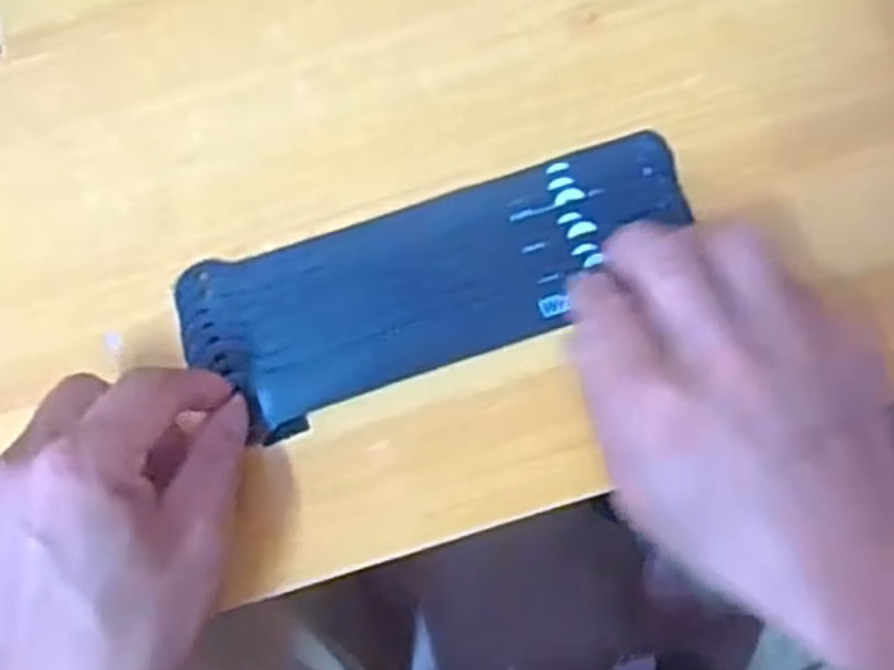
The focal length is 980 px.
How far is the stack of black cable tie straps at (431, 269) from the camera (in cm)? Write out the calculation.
Opposite edges: (187, 363), (691, 214)
Real size ≈ 20.6 cm
Size in the image = sqrt((691 - 187)^2 + (363 - 214)^2) = 526 px
Distance from the camera = focal length * real size / size in the image = 980 * 20.6 / 526 = 38.4 cm
